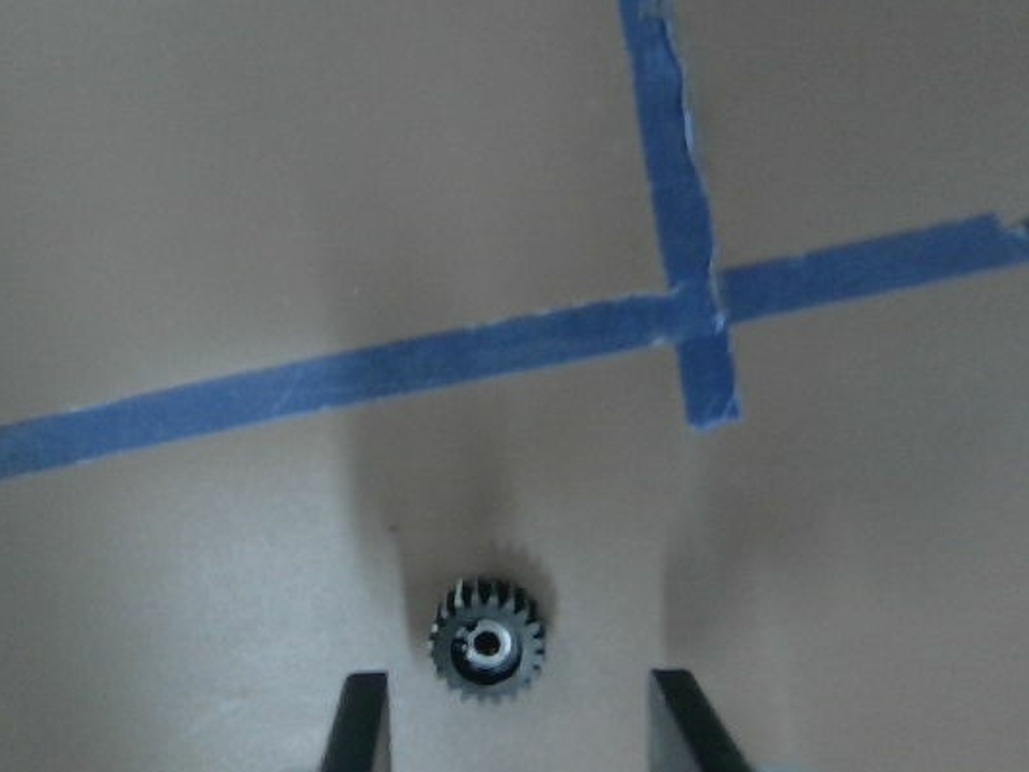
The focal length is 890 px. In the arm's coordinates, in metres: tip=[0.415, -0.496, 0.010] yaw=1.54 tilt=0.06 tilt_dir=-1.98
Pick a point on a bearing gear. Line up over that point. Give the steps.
Bearing gear: at (486, 645)
Going straight down, the gripper lands at: (517, 693)
Gap right in the picture ≈ -0.005 m
Gap up in the picture ≈ 0.012 m
Picture right, in the arm's axes = (cos(yaw), sin(yaw)) = (cos(1.54), sin(1.54)) = (0.031, 1.000)
Picture up, in the arm's axes = (-sin(yaw), cos(yaw)) = (-1.000, 0.031)
Move = gap right × picture right + gap up × picture up = -0.005 × (0.031, 1.000) + 0.012 × (-1.000, 0.031) = (-0.012, -0.005) m
New position = tip + move = (0.415, -0.496) + (-0.012, -0.005) = (0.403, -0.501) m
Distance to move = √((-0.012)² + (-0.005)²) = 0.013 m
Lined up to begin with (within 0.02 m)? 0.013 < 0.02, so yes
